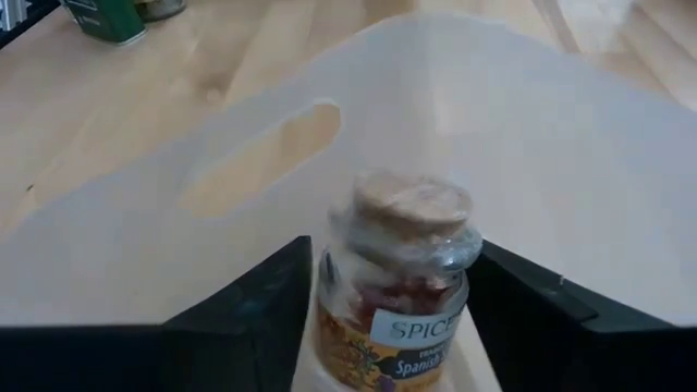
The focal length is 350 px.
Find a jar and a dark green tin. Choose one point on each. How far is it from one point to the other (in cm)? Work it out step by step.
Jar: pixel (403, 249), depth: about 7.8 cm
Dark green tin: pixel (107, 17), depth: about 28.7 cm
Difference across the image: about 26.3 cm
Depth difference = 28.7 - 7.8 = 20.9 cm
Straight-line distance = sqrt(difference across the image^2 + depth difference^2) = sqrt(26.3^2 + 20.9^2) = 33.6 cm
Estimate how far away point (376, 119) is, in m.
0.218
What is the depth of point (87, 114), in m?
0.241
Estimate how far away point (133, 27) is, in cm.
30.6
